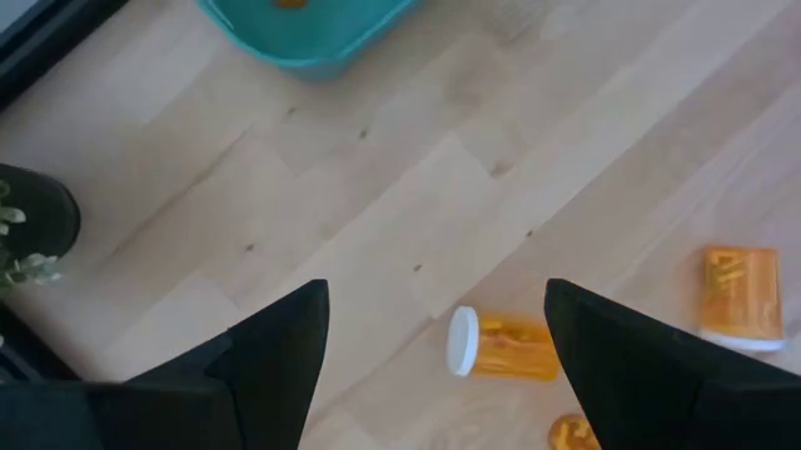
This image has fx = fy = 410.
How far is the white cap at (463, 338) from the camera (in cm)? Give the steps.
True span ≈ 4.4 cm
Edges: (463, 306), (463, 375)
Span in the image = 375 − 306 = 69 px
Distance from the camera = focal length × true span ÷ span in the image = 410 × 4.4 ÷ 69 = 26.1 cm
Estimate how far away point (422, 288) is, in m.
0.29
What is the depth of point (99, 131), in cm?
26.9
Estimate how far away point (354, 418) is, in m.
0.29
